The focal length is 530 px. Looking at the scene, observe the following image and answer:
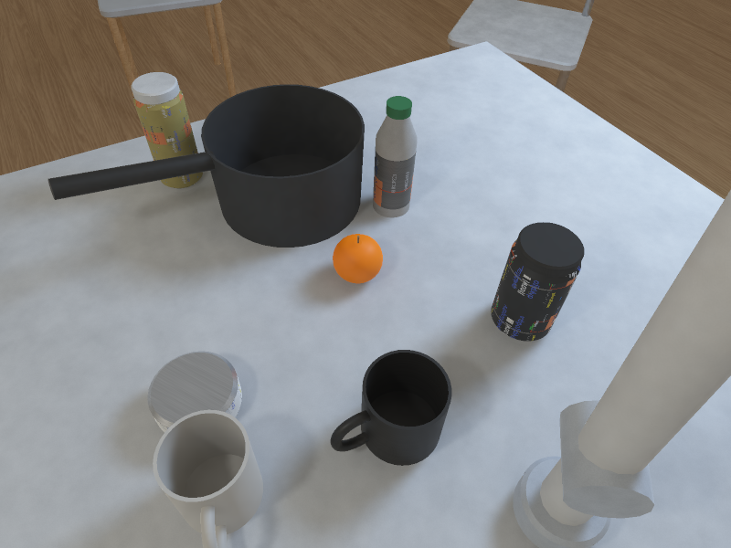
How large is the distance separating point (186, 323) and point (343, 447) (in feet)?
0.79

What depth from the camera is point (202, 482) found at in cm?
48.3

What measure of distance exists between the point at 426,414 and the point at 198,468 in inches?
8.74

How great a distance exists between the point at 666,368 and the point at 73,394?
1.741 feet

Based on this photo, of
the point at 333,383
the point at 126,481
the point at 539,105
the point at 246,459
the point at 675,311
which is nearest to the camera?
the point at 675,311

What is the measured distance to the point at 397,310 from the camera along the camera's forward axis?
620mm

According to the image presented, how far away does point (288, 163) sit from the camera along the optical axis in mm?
789

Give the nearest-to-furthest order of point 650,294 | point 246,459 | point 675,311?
point 675,311 < point 246,459 < point 650,294

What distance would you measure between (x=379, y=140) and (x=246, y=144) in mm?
219

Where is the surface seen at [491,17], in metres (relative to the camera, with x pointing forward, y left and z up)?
(1.915, -0.452, 0.922)

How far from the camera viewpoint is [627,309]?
63.0 cm

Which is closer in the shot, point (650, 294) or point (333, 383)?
point (333, 383)

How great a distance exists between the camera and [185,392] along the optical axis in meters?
0.51

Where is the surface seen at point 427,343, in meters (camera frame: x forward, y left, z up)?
(0.591, -0.068, -0.078)

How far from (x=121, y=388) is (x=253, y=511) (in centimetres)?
19.5

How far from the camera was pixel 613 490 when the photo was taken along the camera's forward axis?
0.35m

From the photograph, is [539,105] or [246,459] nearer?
[246,459]

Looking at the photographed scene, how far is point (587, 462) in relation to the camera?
1.188ft

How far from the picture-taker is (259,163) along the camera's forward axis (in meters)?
0.79

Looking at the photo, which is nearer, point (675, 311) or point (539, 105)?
point (675, 311)

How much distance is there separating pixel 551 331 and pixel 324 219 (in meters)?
0.30

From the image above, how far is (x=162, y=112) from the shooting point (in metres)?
0.66

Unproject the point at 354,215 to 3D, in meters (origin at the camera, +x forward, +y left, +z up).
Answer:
(0.720, 0.014, 0.080)
